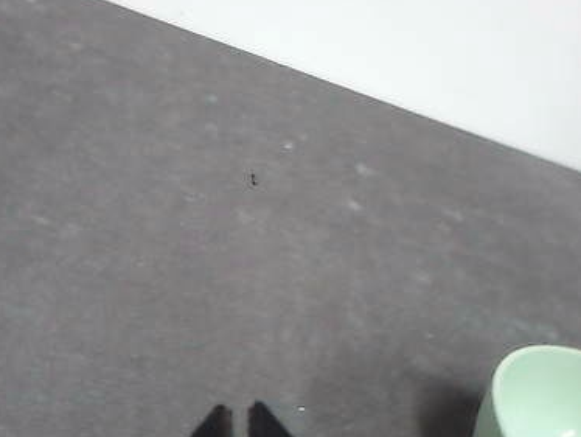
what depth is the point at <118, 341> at 0.297 metres
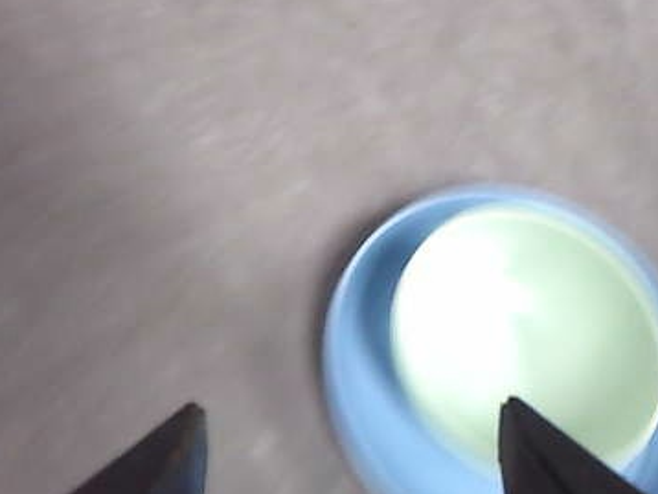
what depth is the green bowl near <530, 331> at 0.453 metres
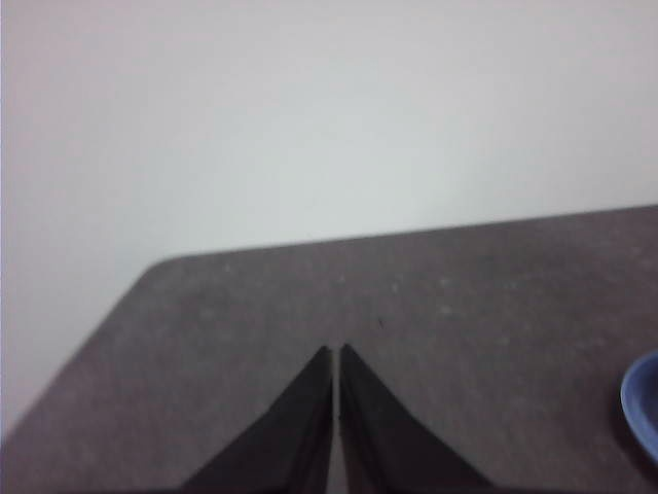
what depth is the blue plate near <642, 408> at 0.357 metres
